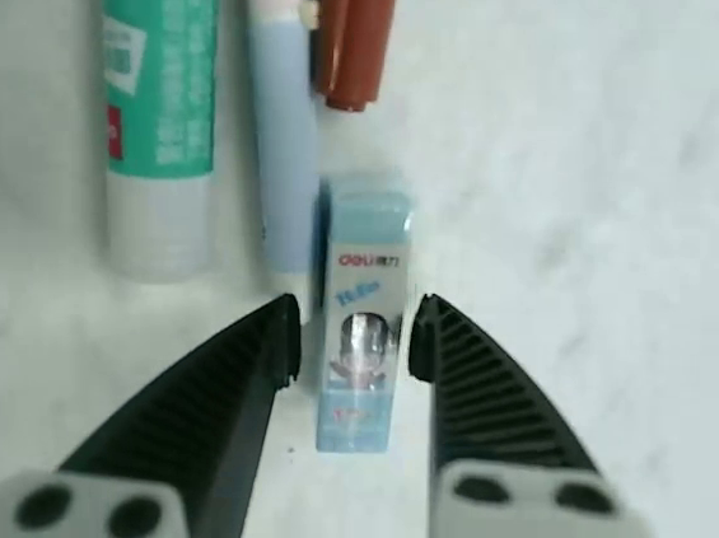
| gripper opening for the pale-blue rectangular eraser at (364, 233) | 2.0 centimetres |
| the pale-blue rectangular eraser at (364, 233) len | 7.8 centimetres |
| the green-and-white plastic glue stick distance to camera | 12.0 centimetres |
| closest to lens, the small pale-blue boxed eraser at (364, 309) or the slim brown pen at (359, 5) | The slim brown pen |
